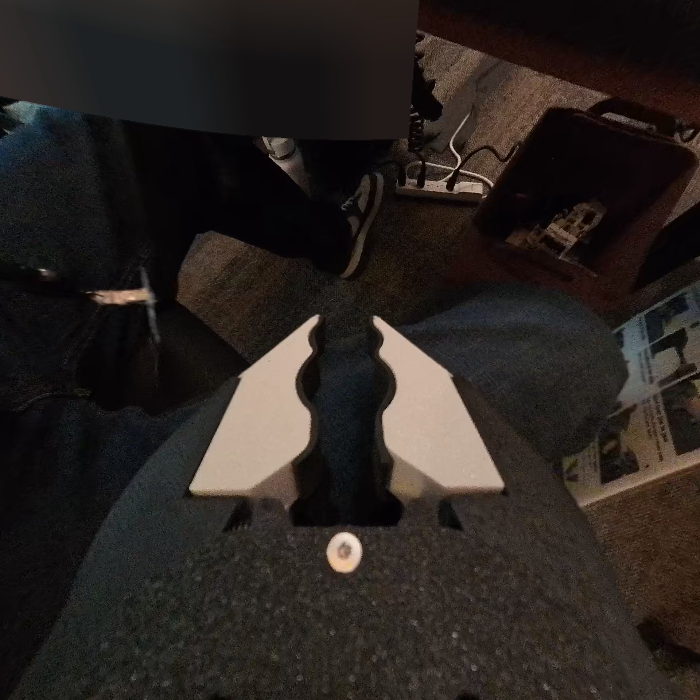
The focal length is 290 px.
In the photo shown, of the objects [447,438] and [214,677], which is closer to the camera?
[214,677]

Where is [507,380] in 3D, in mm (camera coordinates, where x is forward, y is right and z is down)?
(148, 80, 16)

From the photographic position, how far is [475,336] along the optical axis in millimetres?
164

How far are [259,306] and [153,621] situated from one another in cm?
88.1

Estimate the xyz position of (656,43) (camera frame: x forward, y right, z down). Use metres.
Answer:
(0.123, 0.128, -0.128)

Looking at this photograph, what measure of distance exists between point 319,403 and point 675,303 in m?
0.478

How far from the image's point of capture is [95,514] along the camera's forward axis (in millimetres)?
135

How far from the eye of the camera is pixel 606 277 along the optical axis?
590 mm

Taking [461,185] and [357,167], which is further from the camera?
[461,185]

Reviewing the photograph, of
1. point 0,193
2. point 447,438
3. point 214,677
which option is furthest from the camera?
point 0,193

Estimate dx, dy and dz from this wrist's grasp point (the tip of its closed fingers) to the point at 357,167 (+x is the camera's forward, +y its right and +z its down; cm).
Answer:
(65.3, 2.1, -48.4)

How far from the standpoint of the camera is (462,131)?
973 mm

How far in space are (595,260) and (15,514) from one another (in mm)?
974

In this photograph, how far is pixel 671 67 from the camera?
12.5 centimetres

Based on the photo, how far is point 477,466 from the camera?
0.222ft

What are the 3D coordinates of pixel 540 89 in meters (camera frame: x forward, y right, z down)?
(0.995, 0.647, -0.882)

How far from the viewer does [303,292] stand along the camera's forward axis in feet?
2.862

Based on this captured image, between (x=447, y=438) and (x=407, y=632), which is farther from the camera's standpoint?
(x=447, y=438)

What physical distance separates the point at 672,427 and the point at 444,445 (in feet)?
1.041

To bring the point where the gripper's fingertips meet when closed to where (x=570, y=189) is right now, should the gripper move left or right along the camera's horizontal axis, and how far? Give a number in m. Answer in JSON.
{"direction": "right", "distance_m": 0.560}

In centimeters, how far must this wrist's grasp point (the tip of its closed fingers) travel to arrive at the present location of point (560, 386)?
11.8

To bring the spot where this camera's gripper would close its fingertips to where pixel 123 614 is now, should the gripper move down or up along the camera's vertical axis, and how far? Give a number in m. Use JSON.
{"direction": "down", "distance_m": 0.054}

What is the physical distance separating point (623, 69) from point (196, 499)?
234 millimetres

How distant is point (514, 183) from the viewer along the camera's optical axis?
0.806 metres

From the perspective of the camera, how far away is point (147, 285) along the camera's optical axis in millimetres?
261

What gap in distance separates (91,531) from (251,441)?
0.123m

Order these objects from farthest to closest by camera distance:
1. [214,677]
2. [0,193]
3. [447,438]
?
[0,193] → [447,438] → [214,677]
